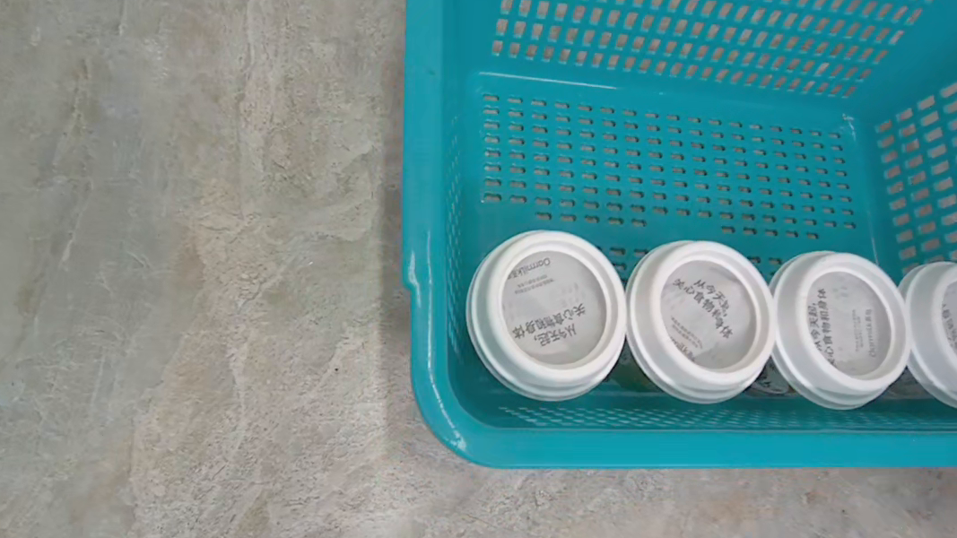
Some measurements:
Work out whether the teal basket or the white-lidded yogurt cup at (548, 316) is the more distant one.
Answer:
the teal basket
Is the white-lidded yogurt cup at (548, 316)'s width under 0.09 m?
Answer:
yep
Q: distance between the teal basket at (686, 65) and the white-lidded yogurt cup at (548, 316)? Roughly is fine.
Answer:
0.20 m
